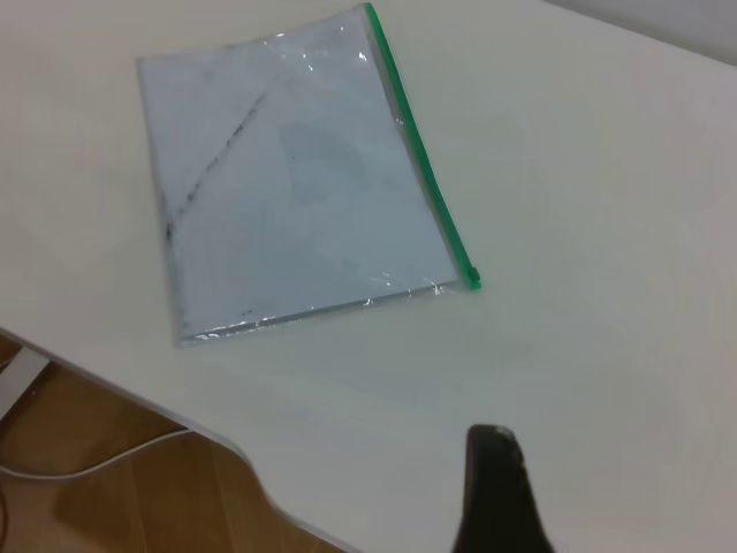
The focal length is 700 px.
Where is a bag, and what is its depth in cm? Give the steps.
Pixel: (288, 173)
Endpoints: (156, 196), (422, 146)
Span in pixels = sqrt((422 - 156)^2 + (196 - 146)^2) = 271 px
Actual span ≈ 23.6 cm
Distance from the camera = focal length * actual span / span in pixels = 700 * 23.6 / 271 = 61.0 cm
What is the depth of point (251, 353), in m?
0.52
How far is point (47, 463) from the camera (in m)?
1.33
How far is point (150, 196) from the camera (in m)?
0.59
